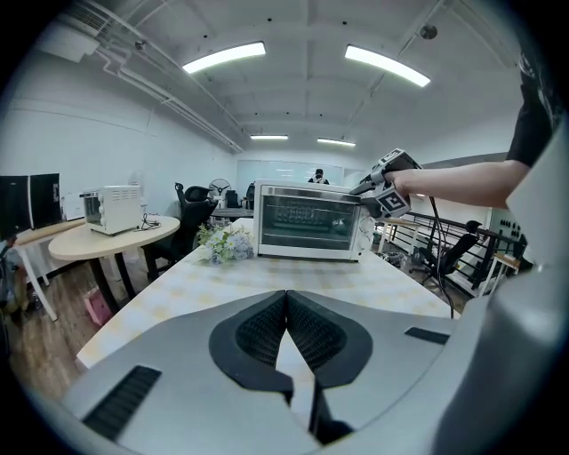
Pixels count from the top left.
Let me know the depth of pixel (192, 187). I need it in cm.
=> 101.3
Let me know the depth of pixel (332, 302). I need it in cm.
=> 8.3
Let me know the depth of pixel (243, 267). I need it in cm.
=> 41.2
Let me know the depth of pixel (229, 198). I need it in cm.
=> 502.6
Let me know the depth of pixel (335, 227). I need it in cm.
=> 45.5
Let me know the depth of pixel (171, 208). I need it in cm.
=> 270.5
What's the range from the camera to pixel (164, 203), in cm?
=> 248.2
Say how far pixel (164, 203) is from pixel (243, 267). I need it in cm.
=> 346.5
